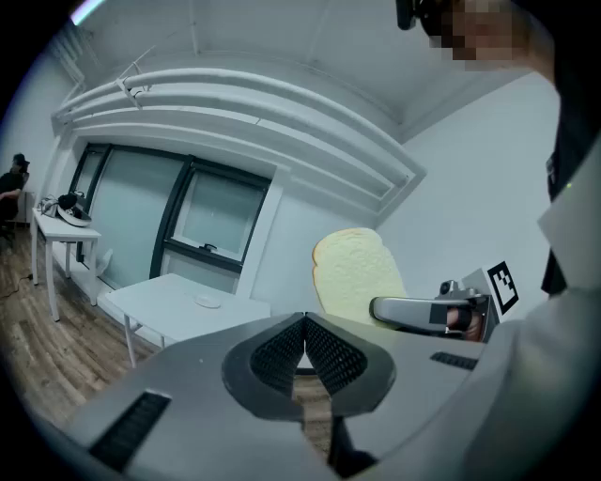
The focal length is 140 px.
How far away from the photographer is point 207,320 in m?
0.533

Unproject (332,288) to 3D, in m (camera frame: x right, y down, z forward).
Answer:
(0.033, 0.051, 0.145)

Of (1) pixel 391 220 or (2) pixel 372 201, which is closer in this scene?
(1) pixel 391 220

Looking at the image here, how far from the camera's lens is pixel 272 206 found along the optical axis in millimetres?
1008

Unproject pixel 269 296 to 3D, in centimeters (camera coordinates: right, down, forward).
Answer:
(-24.0, 41.8, 101.7)

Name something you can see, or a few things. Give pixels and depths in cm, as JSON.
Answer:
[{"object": "plate", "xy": [207, 302], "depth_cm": 67.6}]

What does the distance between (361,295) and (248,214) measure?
1.312 m

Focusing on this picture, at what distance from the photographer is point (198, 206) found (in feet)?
3.845

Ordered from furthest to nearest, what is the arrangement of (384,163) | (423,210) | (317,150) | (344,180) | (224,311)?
(344,180)
(317,150)
(384,163)
(423,210)
(224,311)

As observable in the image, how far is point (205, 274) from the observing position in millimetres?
1194

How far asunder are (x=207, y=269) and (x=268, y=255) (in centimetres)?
69.9

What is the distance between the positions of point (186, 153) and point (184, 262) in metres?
1.083

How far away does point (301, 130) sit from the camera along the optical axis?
2.703ft

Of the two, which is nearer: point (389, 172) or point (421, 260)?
point (421, 260)

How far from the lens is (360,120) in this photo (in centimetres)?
63.5

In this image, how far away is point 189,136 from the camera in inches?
33.13

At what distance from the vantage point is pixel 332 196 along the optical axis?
115.7 centimetres

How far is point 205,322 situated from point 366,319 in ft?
2.281
